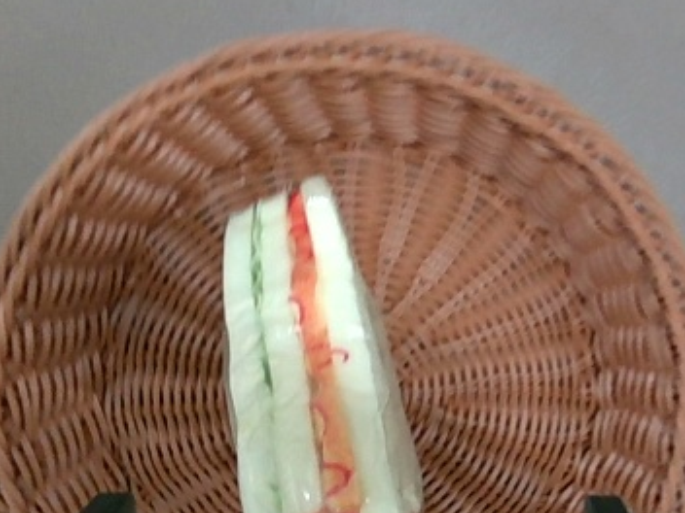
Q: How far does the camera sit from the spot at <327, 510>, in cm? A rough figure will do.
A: 23
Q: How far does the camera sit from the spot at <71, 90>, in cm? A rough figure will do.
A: 35
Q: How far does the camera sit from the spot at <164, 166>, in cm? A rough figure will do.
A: 32
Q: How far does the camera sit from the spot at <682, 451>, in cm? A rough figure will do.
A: 29
